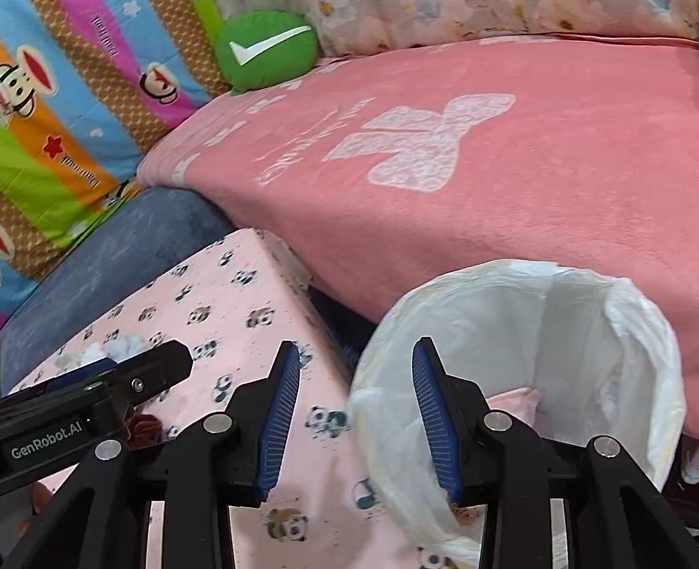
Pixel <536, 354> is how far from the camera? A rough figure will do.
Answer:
36 cm
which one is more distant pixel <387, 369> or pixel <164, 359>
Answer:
pixel <387, 369>
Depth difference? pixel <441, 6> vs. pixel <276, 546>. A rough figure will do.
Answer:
51 cm
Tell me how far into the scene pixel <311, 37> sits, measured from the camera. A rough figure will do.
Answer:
104 cm
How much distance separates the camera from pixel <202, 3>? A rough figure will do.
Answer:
93 cm
